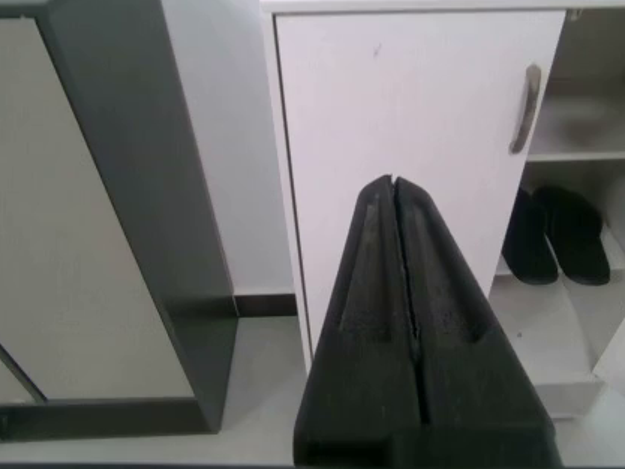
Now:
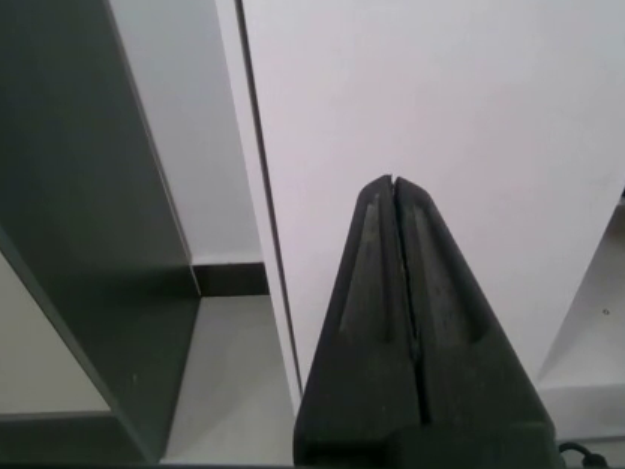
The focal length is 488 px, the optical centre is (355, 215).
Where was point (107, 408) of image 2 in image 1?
[192, 394]
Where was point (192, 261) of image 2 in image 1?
[234, 292]
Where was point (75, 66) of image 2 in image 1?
[179, 185]
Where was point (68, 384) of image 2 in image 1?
[165, 376]
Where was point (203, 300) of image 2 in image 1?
[240, 319]
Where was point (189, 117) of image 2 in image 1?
[239, 200]
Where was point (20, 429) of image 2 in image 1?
[130, 408]
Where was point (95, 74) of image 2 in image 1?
[187, 184]
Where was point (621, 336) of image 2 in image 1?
[526, 351]
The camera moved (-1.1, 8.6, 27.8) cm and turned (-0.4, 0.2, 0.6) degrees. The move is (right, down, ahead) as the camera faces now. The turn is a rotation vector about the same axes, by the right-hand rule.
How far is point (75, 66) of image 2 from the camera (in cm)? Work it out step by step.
Same point in image 1: (179, 185)
Lens distortion: small
Corrected for the turn = (179, 185) rotated by (0.4, -0.2, -0.6) degrees = (177, 183)
Shift in y = 183 − 66 = 117 px
Pixels from centre = 183 − 215 = -32 px
Depth = (focal length × move down − pixels from centre × move ahead) / shift = (488 × 8.6 − (-32) × 27.8) / 117 = (4196.8 − (-889.6)) / 117 = 5086.4 / 117 = 43.5 cm
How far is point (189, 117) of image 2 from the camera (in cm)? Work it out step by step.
Same point in image 1: (239, 200)
Lens distortion: small
Corrected for the turn = (239, 200) rotated by (0.4, -0.2, -0.6) degrees = (237, 198)
Shift in y = 198 − 117 = 81 px
Pixels from centre = 198 − 215 = -17 px
Depth = (focal length × move down − pixels from centre × move ahead) / shift = (488 × 8.6 − (-17) × 27.8) / 81 = (4196.8 − (-472.6)) / 81 = 4669.4 / 81 = 57.6 cm
